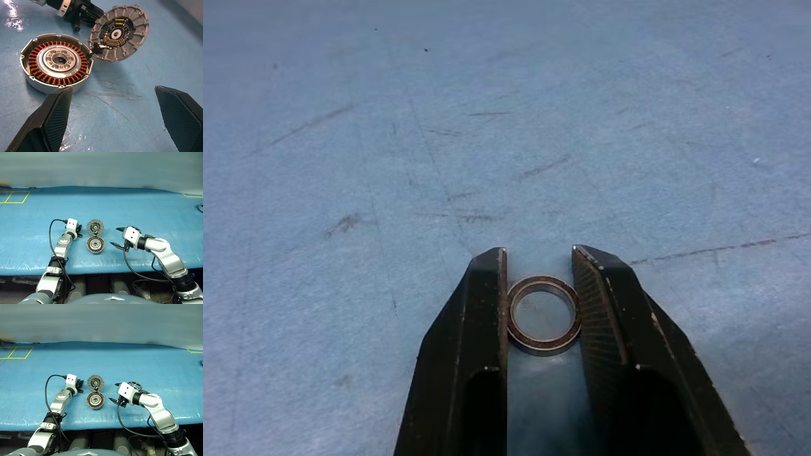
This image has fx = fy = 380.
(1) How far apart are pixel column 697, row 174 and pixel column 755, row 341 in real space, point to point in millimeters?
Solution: around 58 millimetres
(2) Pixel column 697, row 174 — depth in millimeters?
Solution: around 124 millimetres
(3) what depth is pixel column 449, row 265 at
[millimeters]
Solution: around 107 millimetres
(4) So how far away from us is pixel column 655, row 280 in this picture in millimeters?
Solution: around 100 millimetres
